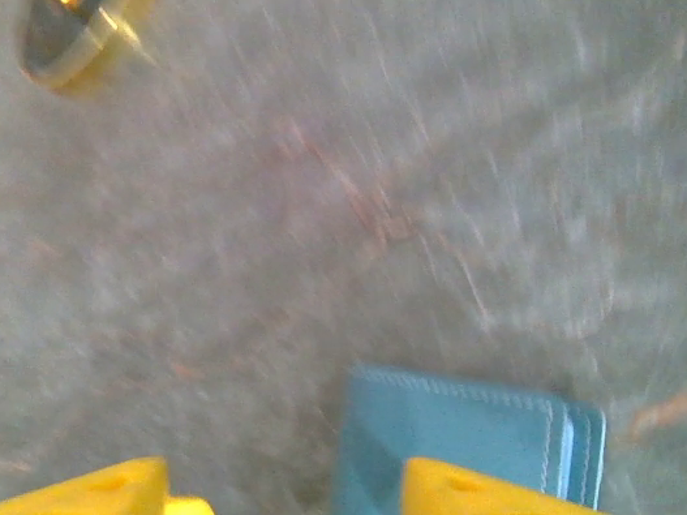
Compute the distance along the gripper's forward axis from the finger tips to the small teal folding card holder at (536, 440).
Approx. 4.0 cm.
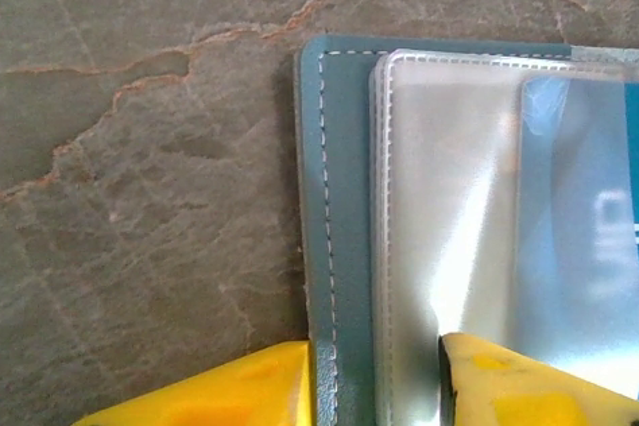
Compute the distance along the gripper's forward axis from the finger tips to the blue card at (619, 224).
Approx. 2.7 cm.
